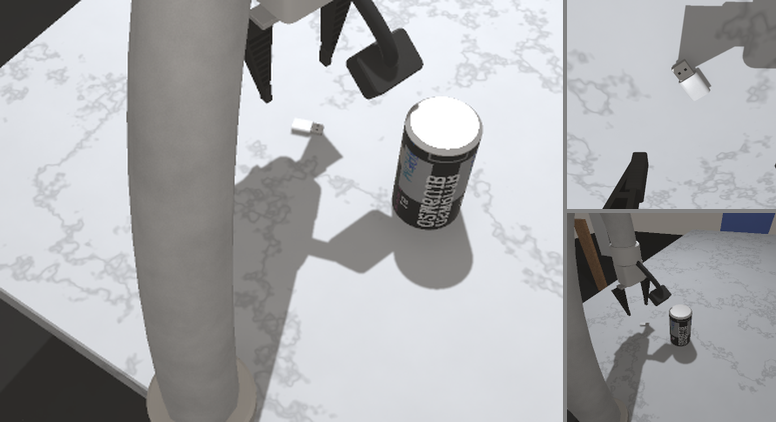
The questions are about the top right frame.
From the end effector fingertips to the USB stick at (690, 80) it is 3 in.
